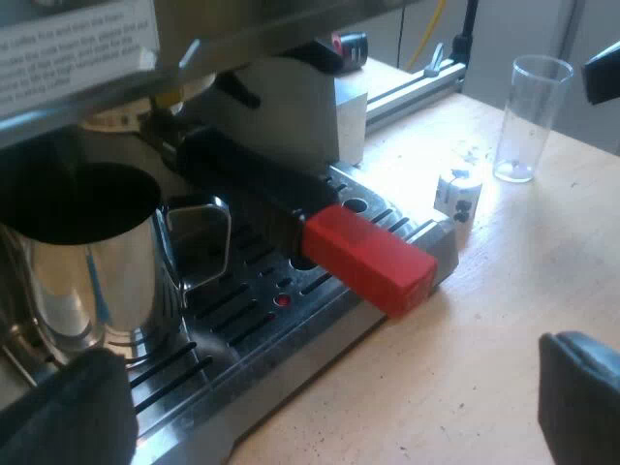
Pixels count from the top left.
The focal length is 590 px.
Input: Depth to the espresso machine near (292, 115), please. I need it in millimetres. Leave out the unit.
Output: 447
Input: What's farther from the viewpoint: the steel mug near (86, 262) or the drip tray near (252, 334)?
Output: drip tray
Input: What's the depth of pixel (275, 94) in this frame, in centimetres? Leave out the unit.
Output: 42.6
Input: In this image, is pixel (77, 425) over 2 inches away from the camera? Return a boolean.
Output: True
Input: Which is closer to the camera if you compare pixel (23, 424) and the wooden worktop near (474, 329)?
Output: pixel (23, 424)
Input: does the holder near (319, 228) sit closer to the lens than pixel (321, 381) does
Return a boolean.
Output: True
